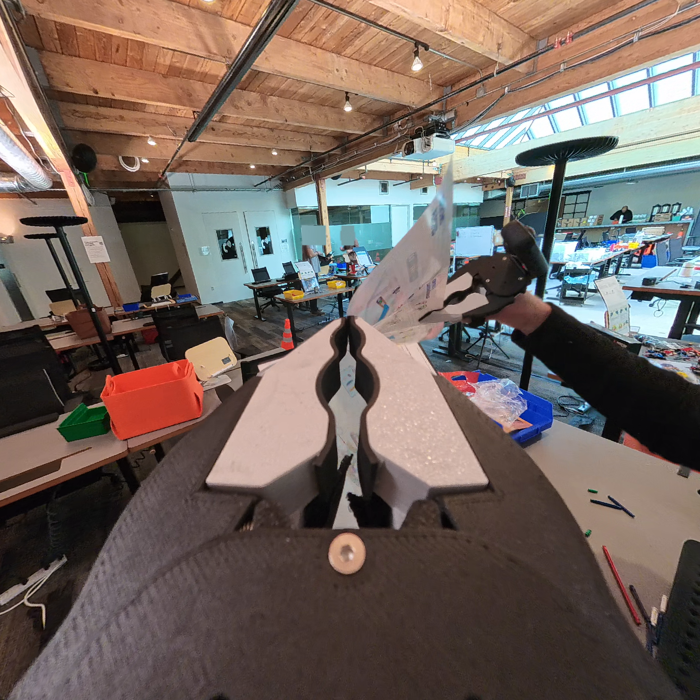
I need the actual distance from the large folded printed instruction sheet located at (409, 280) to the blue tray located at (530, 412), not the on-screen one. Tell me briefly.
Around 0.94 m.
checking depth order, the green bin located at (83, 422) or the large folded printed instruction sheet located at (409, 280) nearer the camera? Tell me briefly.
the large folded printed instruction sheet
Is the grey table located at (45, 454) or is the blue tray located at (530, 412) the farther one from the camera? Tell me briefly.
The more distant is the grey table.
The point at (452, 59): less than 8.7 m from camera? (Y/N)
Y
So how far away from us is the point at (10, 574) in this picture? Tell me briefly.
I'd estimate 1.63 m.
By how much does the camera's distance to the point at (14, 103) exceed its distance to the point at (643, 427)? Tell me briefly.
About 2.14 m further away.
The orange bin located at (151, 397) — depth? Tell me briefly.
About 1.57 m from the camera.
